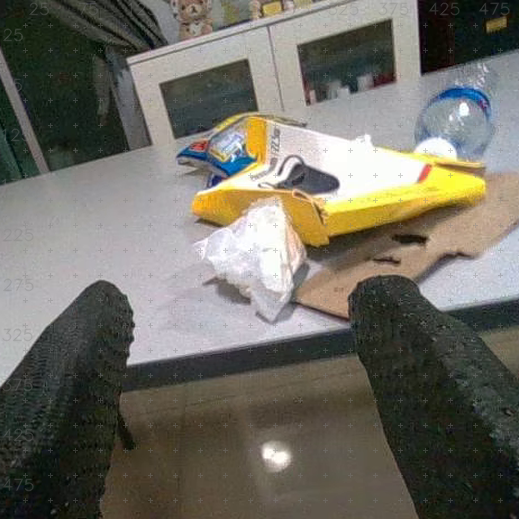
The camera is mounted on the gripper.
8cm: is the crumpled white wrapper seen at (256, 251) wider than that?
no

